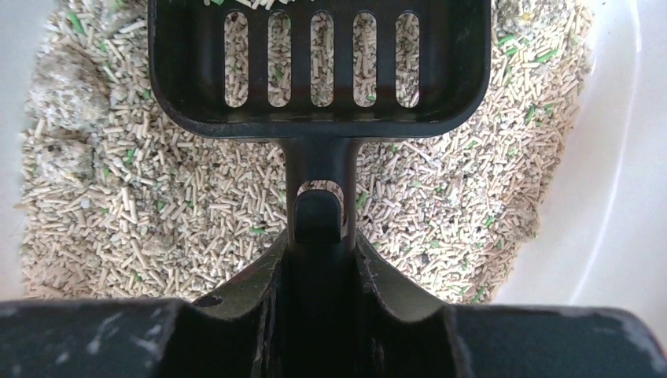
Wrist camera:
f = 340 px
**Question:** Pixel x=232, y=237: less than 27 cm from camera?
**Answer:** yes

